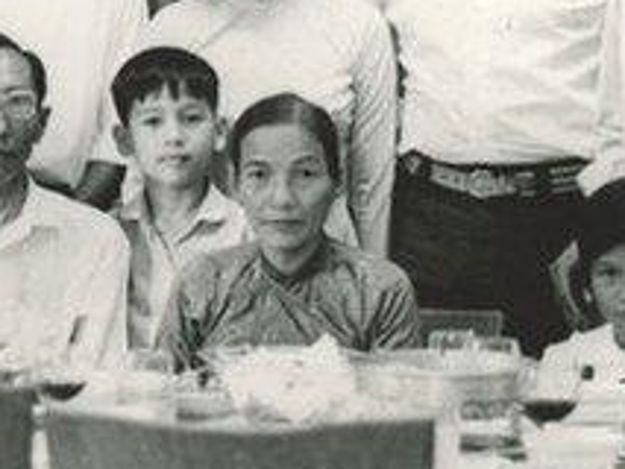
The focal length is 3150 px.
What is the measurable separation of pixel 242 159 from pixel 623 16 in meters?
0.96

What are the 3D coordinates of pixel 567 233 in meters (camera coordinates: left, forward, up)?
(-0.47, 5.91, 0.00)

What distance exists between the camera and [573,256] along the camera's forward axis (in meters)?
5.50

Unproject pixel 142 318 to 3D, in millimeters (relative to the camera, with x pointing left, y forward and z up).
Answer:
(299, 5533, -147)

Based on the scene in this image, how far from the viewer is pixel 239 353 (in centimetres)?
469

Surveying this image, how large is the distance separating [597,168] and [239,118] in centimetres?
79

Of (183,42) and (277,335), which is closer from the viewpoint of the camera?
(277,335)

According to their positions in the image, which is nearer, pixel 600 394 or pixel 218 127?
pixel 600 394

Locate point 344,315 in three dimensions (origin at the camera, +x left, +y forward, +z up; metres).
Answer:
(-0.05, 5.02, -0.13)

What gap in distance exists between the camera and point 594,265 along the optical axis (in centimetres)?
514

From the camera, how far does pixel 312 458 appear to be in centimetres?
356

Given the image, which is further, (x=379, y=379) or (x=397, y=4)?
(x=397, y=4)

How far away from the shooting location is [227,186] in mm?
5784

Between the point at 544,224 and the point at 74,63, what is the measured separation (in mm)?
1005

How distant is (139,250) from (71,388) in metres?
1.10

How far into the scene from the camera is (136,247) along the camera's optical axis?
554 cm

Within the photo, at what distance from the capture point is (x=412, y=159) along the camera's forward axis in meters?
6.03

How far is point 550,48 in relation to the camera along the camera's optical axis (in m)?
5.96

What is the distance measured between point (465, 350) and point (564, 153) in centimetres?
138

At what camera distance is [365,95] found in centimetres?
584

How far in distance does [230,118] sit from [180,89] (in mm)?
433
